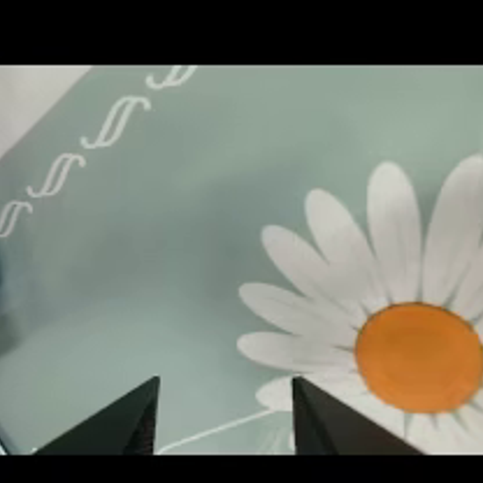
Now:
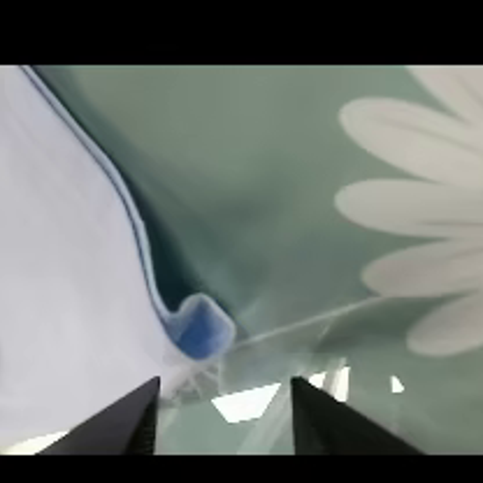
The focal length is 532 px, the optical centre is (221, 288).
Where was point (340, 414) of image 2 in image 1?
on the gripper
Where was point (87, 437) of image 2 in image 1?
on the gripper
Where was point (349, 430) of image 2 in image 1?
on the gripper
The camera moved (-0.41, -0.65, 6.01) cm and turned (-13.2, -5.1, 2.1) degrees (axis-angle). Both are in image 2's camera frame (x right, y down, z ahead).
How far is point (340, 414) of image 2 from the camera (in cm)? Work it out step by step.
In image 1: it moves with the camera, so can't triangulate
Depth by eye ~ 15.8 cm
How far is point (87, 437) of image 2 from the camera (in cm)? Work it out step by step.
In image 1: it moves with the camera, so can't triangulate
Depth by eye ~ 13.9 cm
